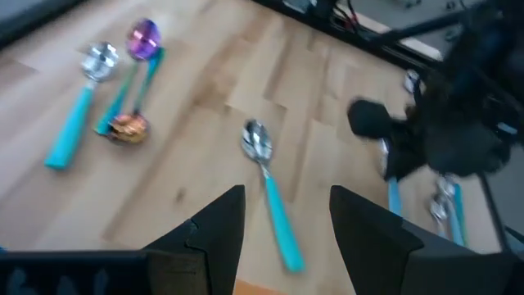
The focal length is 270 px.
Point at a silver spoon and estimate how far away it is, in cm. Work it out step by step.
Location: (257, 147)
Edge pixels: (247, 120), (302, 269)
Size in the image = sqrt((302 - 247)^2 + (269 - 120)^2) = 159 px
Physical size: about 19.9 cm
Distance from the camera = focal length * physical size / size in the image = 270 * 19.9 / 159 = 33.8 cm
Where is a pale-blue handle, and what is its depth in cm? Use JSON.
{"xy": [60, 155], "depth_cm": 26.7}
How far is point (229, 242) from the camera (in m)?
0.078
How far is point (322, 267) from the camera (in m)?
0.294
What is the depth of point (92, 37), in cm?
38.8
